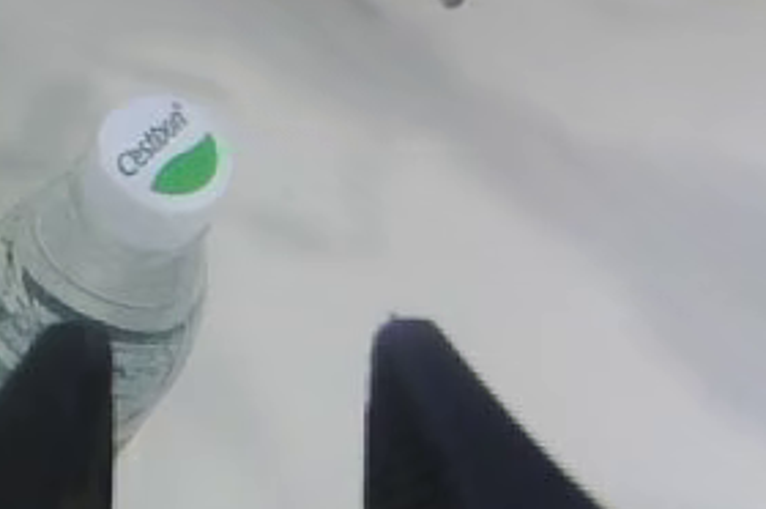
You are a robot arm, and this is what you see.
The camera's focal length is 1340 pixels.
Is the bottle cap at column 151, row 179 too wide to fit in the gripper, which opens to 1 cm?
yes
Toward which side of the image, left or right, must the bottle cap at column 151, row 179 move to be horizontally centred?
right
